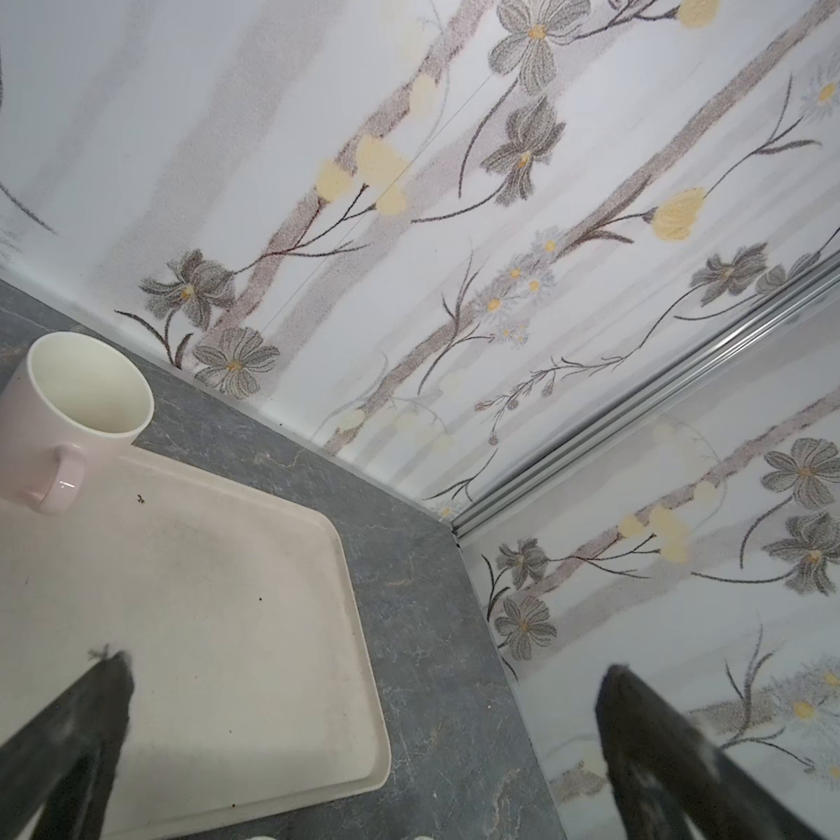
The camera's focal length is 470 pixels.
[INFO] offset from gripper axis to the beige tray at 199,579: 0.135m left / 0.208m down
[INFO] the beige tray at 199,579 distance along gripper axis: 0.234m
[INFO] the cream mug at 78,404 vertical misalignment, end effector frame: 0.059m down
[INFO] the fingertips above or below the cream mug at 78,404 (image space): below
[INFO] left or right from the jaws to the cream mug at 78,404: left
